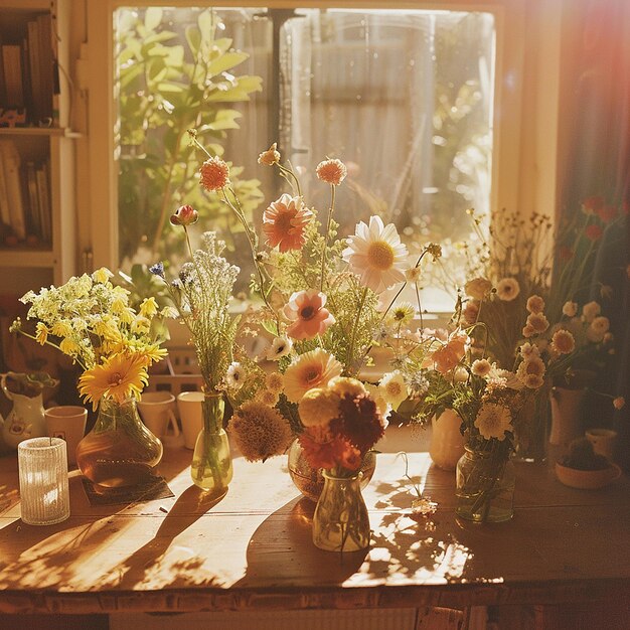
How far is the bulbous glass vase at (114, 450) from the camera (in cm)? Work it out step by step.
Opposite edges: (107, 400), (107, 490)
Actual span ~ 18.4 cm
Span in the image = 490 - 400 = 90 px
Focal length ~ 840 px
Depth = focal length * actual span / span in the image = 840 * 18.4 / 90 = 171.7 cm
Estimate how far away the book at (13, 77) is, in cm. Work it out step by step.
Opposite edges: (11, 44), (14, 108)
Actual span ~ 15.9 cm
Span in the image = sqrt((14 - 11)**2 + (108 - 44)**2) = 64 px
Depth = focal length * actual span / span in the image = 840 * 15.9 / 64 = 208.7 cm
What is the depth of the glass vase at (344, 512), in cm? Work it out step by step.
Opposite edges: (341, 476), (341, 552)
Actual span ~ 13.6 cm
Span in the image = 552 - 476 = 76 px
Depth = focal length * actual span / span in the image = 840 * 13.6 / 76 = 150.3 cm
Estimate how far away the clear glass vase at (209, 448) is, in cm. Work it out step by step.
Opposite edges: (212, 393), (212, 493)
Actual span ~ 20.9 cm
Span in the image = 493 - 393 = 100 px
Depth = focal length * actual span / span in the image = 840 * 20.9 / 100 = 175.6 cm
